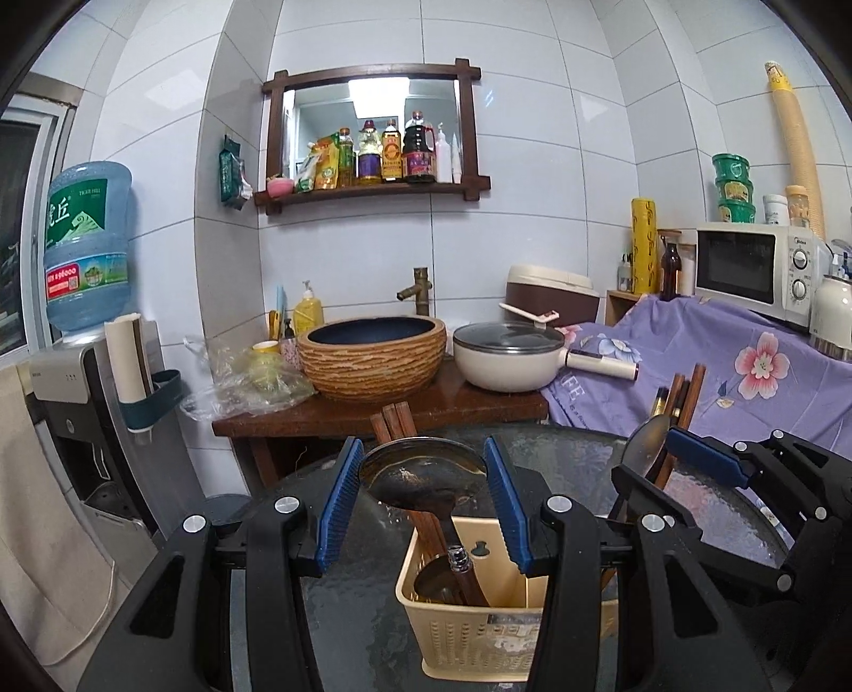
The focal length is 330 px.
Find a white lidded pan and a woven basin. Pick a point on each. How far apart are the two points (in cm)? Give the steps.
White lidded pan: pixel (506, 357), depth ≈ 69.0 cm
Woven basin: pixel (373, 357), depth ≈ 67.3 cm
Offset across the image ≈ 28.3 cm
Depth offset = 69.0 − 67.3 = 1.7 cm
Straight-line distance = √(offset across the image² + depth offset²) = √(28.3² + 1.7²) = 28.4 cm
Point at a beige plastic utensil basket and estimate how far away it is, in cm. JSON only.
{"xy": [474, 634], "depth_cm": 13.5}
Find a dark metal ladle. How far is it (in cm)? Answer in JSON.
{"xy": [421, 477], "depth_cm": 11.6}
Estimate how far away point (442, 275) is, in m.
1.070
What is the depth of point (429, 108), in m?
0.900
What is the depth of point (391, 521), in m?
0.388
